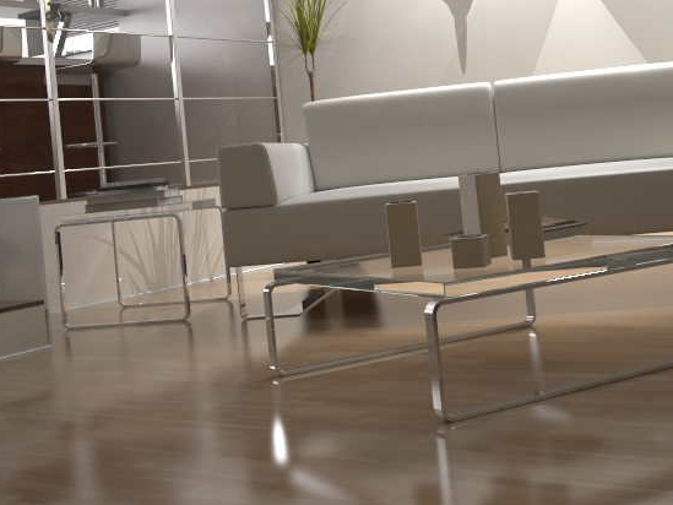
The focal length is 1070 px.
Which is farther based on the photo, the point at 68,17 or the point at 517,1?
the point at 68,17

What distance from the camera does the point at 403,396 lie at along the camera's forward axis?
224 centimetres

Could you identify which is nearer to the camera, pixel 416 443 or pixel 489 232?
pixel 416 443

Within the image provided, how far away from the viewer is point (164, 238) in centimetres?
491

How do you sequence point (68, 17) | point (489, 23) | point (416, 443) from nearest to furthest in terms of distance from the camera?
point (416, 443) → point (489, 23) → point (68, 17)

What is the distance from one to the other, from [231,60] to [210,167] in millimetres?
614

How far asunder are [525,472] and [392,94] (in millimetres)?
2545

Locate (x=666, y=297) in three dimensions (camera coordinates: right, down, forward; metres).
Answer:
(0.97, 0.13, 3.21)

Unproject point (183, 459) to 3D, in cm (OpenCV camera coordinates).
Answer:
(-27, 35, 192)

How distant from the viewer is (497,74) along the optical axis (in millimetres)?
4919

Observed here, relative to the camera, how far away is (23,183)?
230 inches

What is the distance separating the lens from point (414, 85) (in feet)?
17.0

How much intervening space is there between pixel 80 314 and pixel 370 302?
122cm

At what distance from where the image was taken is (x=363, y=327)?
319cm

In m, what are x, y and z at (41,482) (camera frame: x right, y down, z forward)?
(-0.50, 0.38, 1.86)

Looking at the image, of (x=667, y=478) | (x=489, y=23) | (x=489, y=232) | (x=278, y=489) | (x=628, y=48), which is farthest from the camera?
(x=489, y=23)

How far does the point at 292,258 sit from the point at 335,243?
0.49 feet

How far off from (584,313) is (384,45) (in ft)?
8.29

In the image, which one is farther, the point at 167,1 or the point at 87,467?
the point at 167,1

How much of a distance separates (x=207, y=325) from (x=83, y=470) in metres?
1.67

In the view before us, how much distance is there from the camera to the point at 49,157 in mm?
5976

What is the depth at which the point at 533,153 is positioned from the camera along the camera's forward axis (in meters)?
3.86

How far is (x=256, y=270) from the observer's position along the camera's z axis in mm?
5395
